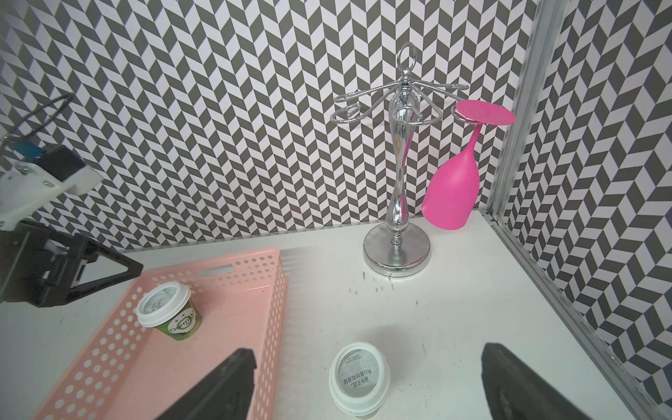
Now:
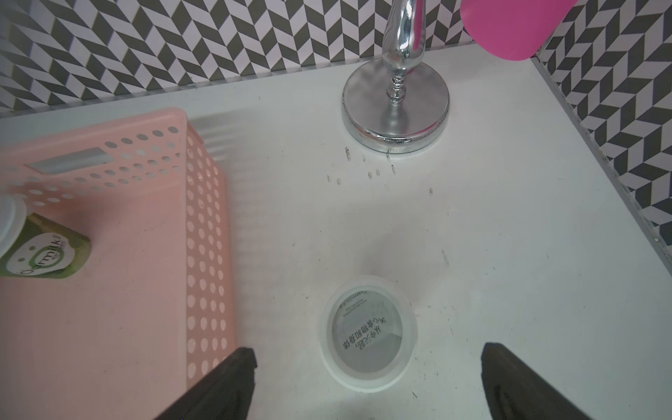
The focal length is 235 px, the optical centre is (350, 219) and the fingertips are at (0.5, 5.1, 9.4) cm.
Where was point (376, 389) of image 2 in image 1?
[361, 411]
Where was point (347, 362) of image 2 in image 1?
[344, 389]
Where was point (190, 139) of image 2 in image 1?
[278, 262]
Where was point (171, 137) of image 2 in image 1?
[267, 260]
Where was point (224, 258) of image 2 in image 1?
[278, 334]
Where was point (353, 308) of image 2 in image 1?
[352, 359]
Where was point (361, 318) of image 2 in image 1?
[356, 368]
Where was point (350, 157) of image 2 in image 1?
[365, 278]
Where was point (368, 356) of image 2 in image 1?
[358, 390]
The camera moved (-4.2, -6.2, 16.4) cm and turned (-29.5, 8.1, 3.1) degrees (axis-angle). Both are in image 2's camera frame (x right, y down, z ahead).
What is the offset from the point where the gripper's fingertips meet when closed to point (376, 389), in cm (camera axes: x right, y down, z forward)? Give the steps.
Match in image 1: (361, 411)
Lens distortion: small
Without the rotation = (361, 411) rotated by (29.5, -8.1, -3.1) degrees = (334, 260)
Shift in y = 260 - 389 = -129 px
Pixels from centre = 260 - 219 = 41 px
Depth = (focal length · move down - pixels from centre · move ahead) / shift = (235 · (-6.2) - 41 · 16.4) / (-129) = (-1457 - 672.4) / (-129) = -2129.4 / (-129) = 16.5 cm
Right of the camera ≈ 1.7 cm
Down from the camera ≈ 11.1 cm
Offset = (right, down, depth) - fingertips = (1.7, 11.1, 16.5) - (0.5, 5.1, 9.4) = (1.2, 6.0, 7.1) cm
Between the fingers? no
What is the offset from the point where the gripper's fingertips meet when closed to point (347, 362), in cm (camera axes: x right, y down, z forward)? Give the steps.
Match in image 1: (344, 389)
Lens distortion: small
Without the rotation = (344, 389) rotated by (29.5, -8.1, -3.1) degrees = (319, 247)
Shift in y = 247 - 362 = -115 px
Pixels from centre = 247 - 219 = 28 px
Depth = (focal length · move down - pixels from centre · move ahead) / shift = (235 · (-6.2) - 28 · 16.4) / (-115) = (-1457 - 459.2) / (-115) = -1916.2 / (-115) = 16.7 cm
Right of the camera ≈ -0.3 cm
Down from the camera ≈ 9.5 cm
Offset = (right, down, depth) - fingertips = (-0.3, 9.5, 16.7) - (0.5, 5.1, 9.4) = (-0.8, 4.4, 7.3) cm
Between the fingers? no
